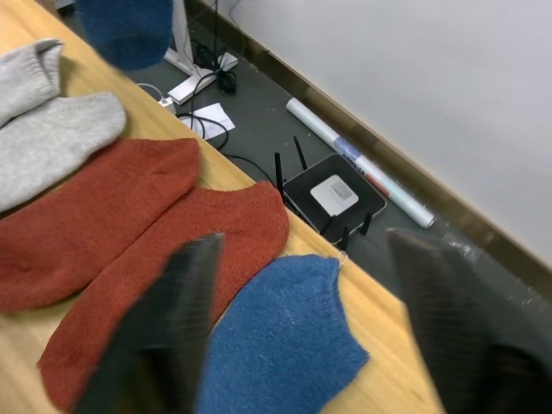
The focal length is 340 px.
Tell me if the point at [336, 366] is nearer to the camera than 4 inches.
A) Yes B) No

B

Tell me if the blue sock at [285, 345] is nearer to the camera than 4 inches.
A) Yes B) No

B

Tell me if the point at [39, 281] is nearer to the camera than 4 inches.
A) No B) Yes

A

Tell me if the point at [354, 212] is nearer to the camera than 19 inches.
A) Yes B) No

B

